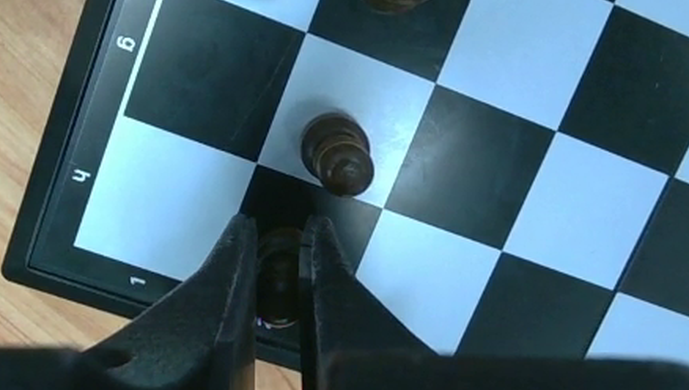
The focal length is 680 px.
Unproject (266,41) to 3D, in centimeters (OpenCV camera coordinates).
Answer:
(-1.7, -3.4, 14.7)

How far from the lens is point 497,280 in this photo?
17.0 centimetres

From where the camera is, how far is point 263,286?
133 mm

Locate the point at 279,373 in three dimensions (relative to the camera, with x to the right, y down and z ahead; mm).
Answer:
(-18, 48, 186)

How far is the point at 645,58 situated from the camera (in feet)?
0.520

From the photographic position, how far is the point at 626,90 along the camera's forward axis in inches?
6.30

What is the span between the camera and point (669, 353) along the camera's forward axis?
0.596 ft

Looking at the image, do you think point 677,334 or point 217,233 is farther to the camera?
point 677,334

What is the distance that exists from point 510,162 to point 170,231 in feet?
0.266

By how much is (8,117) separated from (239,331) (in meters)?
0.098

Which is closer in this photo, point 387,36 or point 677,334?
point 387,36

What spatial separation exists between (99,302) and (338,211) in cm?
6.0

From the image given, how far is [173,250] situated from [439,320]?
6.7 centimetres

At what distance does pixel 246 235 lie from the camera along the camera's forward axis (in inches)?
5.10

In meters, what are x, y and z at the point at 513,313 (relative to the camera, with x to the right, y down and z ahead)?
(0.042, 0.029, 0.173)

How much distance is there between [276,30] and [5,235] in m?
0.087

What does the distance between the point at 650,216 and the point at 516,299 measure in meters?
0.039

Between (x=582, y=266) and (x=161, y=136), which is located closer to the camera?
(x=161, y=136)

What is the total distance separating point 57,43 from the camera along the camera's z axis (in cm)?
15.6

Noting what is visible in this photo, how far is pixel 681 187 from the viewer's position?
169 millimetres

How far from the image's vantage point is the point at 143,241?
0.156m
